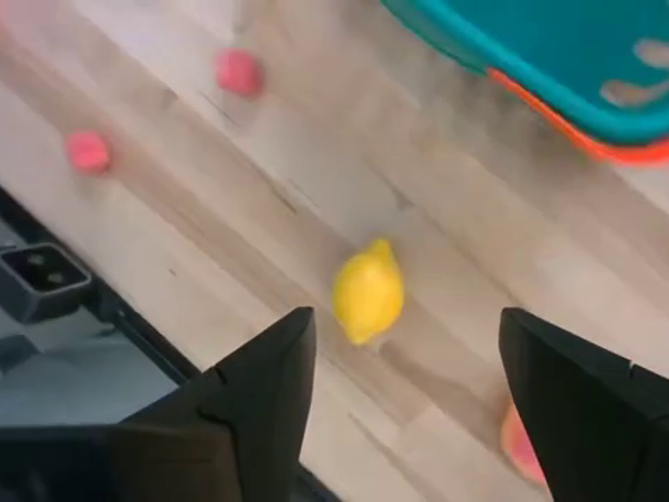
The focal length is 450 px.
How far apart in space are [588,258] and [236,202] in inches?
8.92

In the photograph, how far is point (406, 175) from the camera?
0.281 metres

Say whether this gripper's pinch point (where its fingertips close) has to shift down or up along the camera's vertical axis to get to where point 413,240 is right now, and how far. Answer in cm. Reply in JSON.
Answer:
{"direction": "up", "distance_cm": 2.4}

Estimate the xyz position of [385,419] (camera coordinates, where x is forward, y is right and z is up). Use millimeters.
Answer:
(301, 34, -112)

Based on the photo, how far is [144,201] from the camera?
0.332 metres

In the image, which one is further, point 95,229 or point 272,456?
point 95,229

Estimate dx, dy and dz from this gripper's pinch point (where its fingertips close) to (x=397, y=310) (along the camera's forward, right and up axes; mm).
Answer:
(156, 17, -17)

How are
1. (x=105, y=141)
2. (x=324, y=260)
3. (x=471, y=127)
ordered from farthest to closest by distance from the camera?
(x=105, y=141), (x=324, y=260), (x=471, y=127)

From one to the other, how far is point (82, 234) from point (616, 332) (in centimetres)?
36.8

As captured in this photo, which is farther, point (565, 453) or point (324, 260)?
point (324, 260)

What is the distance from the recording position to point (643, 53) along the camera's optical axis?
0.780 feet

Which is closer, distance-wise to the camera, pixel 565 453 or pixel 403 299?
pixel 565 453

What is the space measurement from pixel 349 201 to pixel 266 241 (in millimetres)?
63

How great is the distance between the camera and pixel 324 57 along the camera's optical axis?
0.287 meters

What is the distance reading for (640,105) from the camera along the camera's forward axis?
24.1cm

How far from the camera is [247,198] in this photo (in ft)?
1.020

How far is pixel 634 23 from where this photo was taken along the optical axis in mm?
237

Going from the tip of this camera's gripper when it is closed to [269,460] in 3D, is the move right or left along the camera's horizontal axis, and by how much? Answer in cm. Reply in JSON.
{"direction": "left", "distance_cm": 3.1}

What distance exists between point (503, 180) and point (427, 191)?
0.047 metres

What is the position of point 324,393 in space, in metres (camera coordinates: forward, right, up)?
(0.311, -0.006, -0.097)

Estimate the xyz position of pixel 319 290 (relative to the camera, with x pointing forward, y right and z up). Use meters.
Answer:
(0.304, -0.009, -0.026)

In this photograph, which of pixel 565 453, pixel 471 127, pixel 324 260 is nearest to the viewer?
pixel 565 453

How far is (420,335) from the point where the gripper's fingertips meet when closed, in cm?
18.9

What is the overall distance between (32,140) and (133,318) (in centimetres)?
15.0

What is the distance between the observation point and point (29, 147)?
35.3 cm

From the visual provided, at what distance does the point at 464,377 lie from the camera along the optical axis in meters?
0.284

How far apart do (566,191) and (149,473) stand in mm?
269
